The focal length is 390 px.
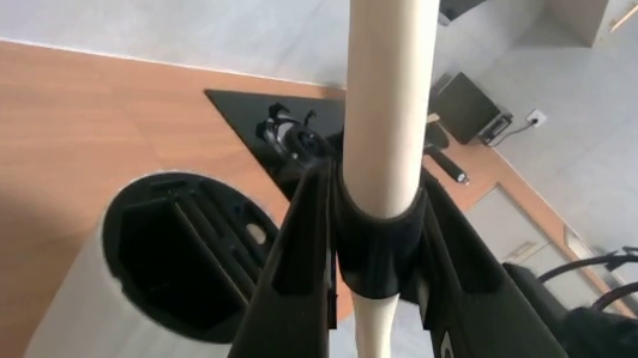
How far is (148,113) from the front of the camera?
672 millimetres

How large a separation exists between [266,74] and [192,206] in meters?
0.796

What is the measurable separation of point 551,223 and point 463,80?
2.384ft

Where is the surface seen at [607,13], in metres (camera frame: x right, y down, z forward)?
(1.001, -0.576, 1.306)

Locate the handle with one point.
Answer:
(387, 108)

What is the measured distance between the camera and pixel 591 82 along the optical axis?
168.0 centimetres

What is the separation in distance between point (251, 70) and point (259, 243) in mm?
763

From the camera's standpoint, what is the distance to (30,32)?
0.623 m

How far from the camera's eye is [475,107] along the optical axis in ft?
5.356

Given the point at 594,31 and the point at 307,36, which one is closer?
the point at 307,36

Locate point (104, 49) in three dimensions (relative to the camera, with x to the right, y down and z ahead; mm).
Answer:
(-377, -228, 715)

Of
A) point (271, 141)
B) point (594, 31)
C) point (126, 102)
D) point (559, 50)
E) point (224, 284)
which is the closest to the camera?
point (224, 284)

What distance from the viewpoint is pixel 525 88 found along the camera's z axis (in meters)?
1.821

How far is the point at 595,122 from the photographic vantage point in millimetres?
1690

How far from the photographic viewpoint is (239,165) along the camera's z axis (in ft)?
2.384

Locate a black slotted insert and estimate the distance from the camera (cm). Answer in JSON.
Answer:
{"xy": [181, 258], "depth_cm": 26.7}

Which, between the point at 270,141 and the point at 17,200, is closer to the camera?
the point at 17,200

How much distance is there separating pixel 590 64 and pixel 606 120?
261 millimetres

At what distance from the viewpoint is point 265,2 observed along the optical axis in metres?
0.774
